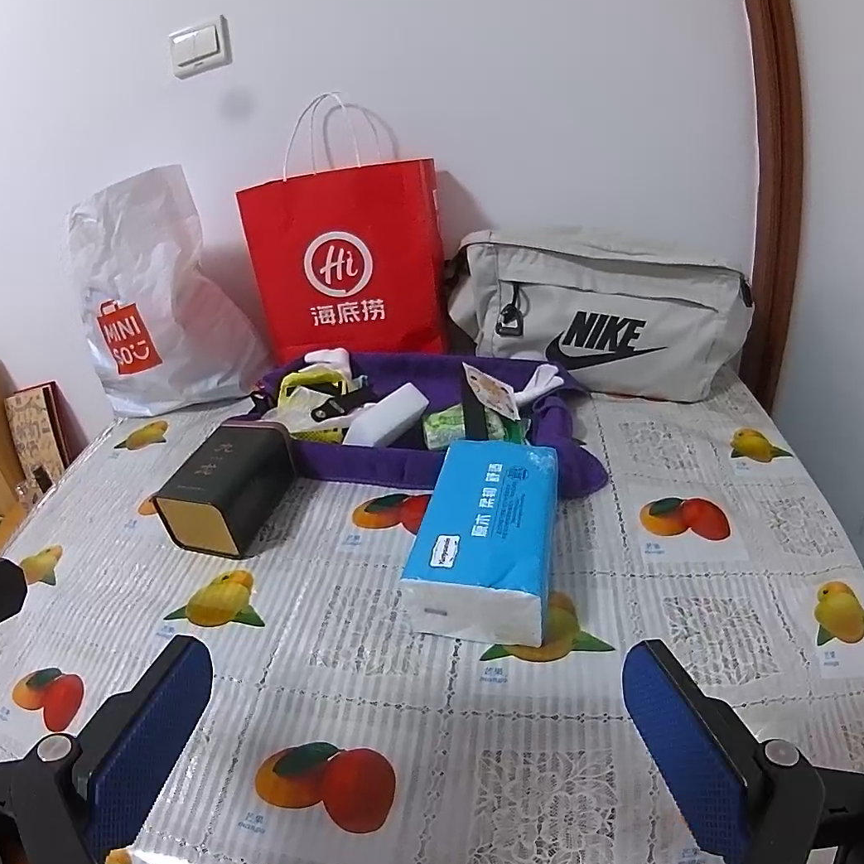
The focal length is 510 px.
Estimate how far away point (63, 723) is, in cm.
28.6
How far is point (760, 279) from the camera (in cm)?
59.0
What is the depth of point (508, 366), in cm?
57.7
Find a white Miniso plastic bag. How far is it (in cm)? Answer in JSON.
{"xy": [166, 336], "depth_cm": 54.7}
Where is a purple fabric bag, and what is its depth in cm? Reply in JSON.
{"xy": [405, 463], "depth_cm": 45.1}
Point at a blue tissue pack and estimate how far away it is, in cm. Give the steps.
Position in the image: (479, 564)
Edges: (417, 533), (551, 548)
Size in pixels = √((551 − 417)² + (548 − 533)²) = 135 px
Real size ≈ 8.7 cm
Depth = focal length × real size / size in pixels = 510 × 8.7 / 135 = 32.9 cm
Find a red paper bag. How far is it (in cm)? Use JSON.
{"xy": [345, 246], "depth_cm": 55.0}
